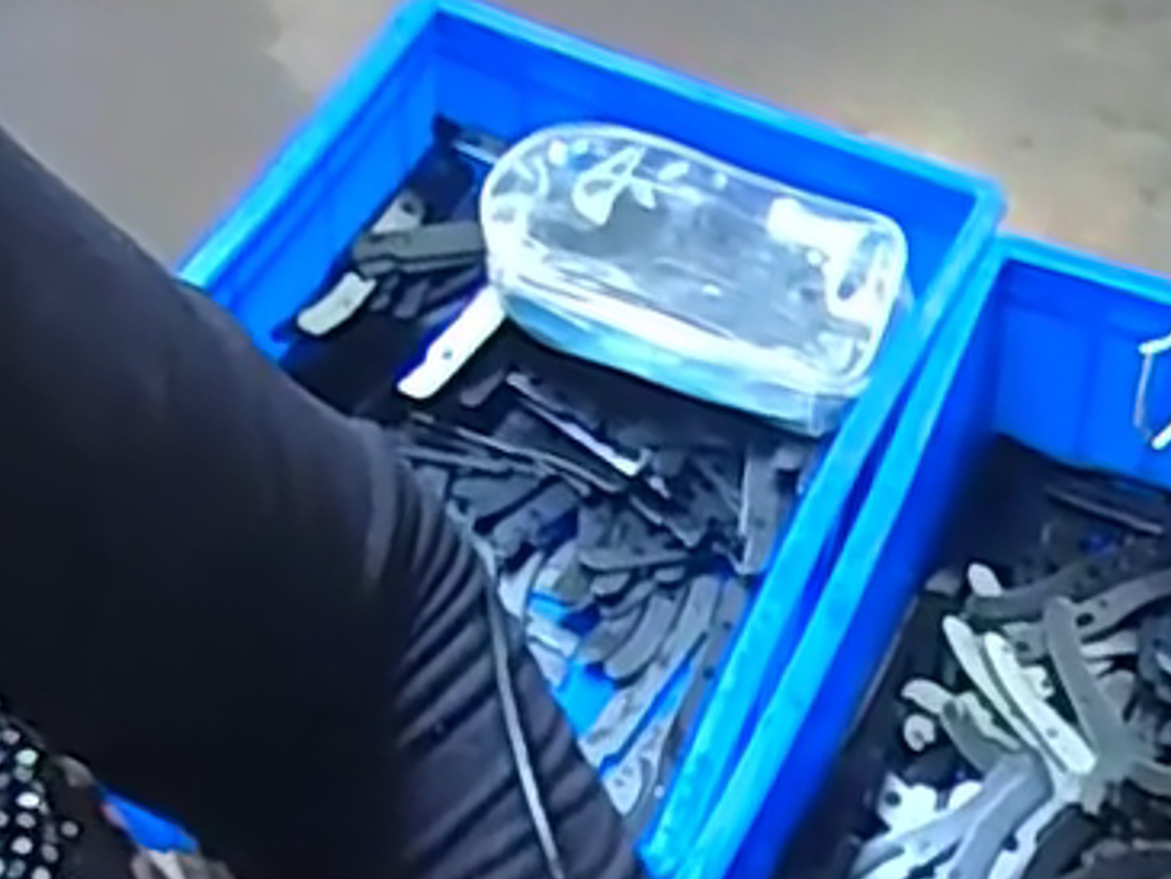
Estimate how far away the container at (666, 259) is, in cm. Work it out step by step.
Opposite edges: (478, 200), (883, 342)
Real size ~ 20.0 cm
Size in pixels = sqrt((883 - 478)**2 + (342 - 200)**2) = 429 px
Focal length ~ 1810 px
Depth = focal length * real size / size in pixels = 1810 * 20.0 / 429 = 84.4 cm
